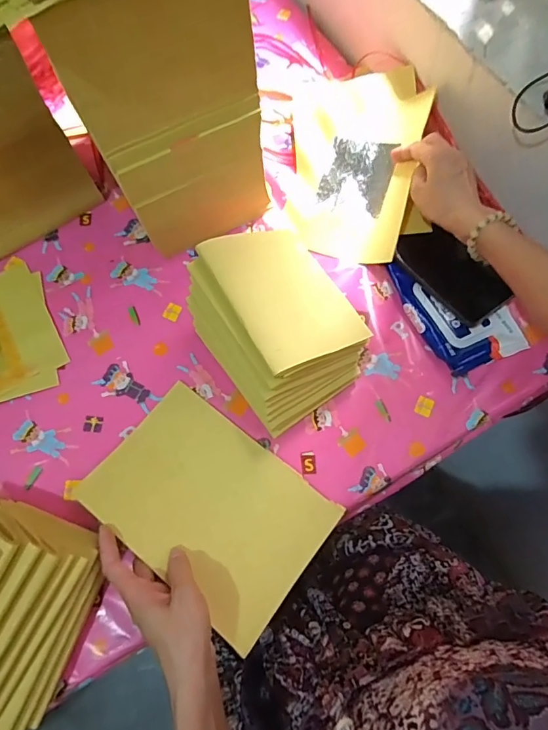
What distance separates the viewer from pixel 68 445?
50.4 centimetres

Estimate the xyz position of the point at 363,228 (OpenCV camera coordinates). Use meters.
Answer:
(0.111, -0.169, 0.563)

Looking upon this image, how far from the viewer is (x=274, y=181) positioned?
2.014 ft

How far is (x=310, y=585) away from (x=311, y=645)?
78 millimetres

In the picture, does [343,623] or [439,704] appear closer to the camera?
[439,704]

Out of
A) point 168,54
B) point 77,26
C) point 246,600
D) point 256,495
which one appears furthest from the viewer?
point 256,495

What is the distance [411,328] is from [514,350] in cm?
11.3

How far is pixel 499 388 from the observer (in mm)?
505

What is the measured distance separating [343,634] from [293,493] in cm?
14.5

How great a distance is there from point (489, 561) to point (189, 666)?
956 millimetres

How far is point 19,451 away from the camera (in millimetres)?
498

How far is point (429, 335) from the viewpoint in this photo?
20.41 inches

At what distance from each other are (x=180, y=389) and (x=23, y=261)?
275 millimetres

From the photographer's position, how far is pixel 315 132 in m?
0.610

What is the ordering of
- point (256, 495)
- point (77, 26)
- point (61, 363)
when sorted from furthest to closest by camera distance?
point (61, 363), point (256, 495), point (77, 26)

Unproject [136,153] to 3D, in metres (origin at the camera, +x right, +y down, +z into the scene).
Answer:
(-0.129, -0.199, 0.428)

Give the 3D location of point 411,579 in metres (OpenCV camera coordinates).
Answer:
(0.145, 0.227, 0.481)

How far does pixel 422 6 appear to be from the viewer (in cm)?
53.5

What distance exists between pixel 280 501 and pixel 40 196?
456mm

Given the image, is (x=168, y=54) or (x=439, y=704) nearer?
(x=439, y=704)

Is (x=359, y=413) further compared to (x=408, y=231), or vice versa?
(x=408, y=231)

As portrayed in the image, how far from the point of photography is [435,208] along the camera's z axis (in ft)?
1.653

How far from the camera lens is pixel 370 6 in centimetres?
61.0
